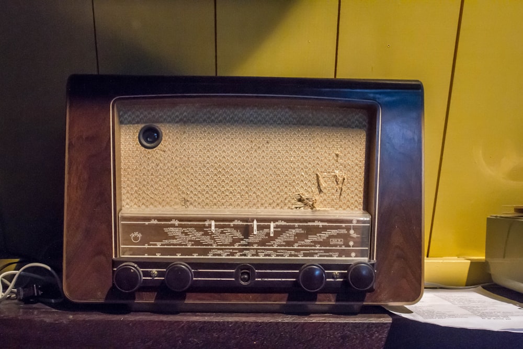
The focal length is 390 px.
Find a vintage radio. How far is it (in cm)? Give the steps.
Position in the image: (243, 193)
Endpoints: (66, 190), (421, 195)
Span in pixels = √((421 − 66)² + (195 − 190)²) = 355 px
True span ≈ 54.8 cm
Distance from the camera = focal length × true span / span in pixels = 390 × 54.8 / 355 = 60.2 cm
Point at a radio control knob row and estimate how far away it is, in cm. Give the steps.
Position in the image: (186, 276)
Endpoints: (113, 278), (374, 276)
Span in pixels = √((374 − 113)² + (278 − 276)²) = 261 px
True span ≈ 38.9 cm
Distance from the camera = focal length × true span / span in pixels = 390 × 38.9 / 261 = 58.1 cm
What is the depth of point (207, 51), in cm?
79.4
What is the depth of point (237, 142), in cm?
60.9
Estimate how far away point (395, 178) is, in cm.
59.3
